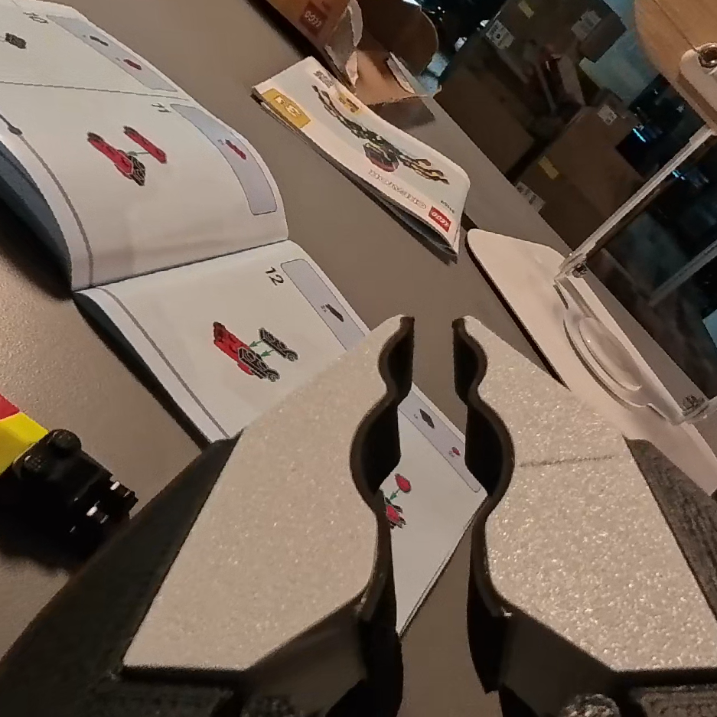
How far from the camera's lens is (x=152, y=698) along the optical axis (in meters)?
0.064

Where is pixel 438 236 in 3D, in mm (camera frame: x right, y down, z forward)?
(53, -72, 368)

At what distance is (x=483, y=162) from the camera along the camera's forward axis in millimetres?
545

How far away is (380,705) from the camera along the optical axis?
158 mm

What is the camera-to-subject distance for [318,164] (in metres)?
0.337

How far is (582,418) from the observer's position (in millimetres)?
97

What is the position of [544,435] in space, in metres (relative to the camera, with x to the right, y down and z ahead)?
(0.030, 0.012, 0.094)

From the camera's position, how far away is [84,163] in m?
0.197

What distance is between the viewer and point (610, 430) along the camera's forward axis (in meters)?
0.094

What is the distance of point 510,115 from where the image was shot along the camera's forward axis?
270.2cm

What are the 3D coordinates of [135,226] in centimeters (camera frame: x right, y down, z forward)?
(-6.6, -4.0, 20.3)

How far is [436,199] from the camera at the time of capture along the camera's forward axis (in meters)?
0.378

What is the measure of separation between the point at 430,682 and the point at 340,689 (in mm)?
116
